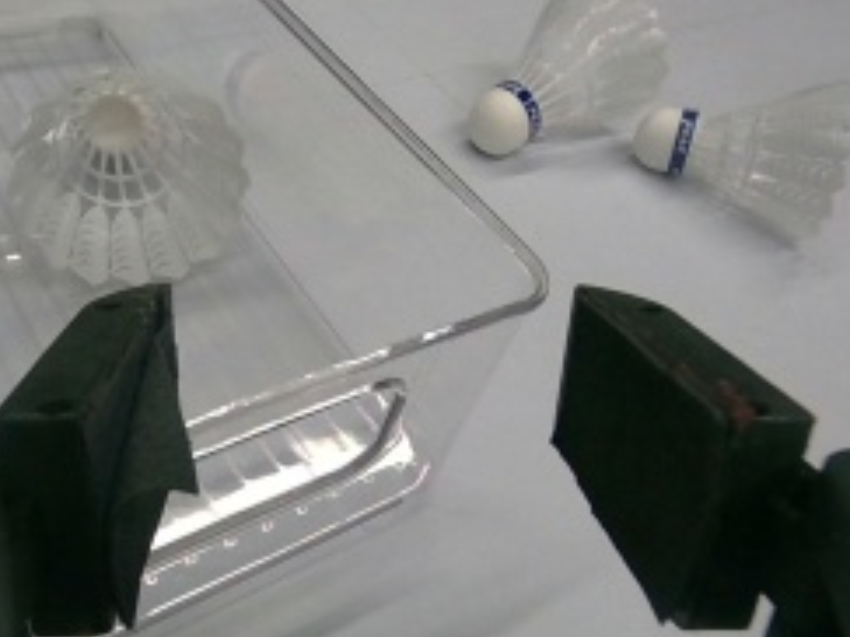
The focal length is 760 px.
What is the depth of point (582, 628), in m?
0.19
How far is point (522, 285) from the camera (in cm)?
15.3
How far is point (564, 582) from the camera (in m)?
0.20
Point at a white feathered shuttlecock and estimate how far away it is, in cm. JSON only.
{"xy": [592, 68], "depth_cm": 30.0}
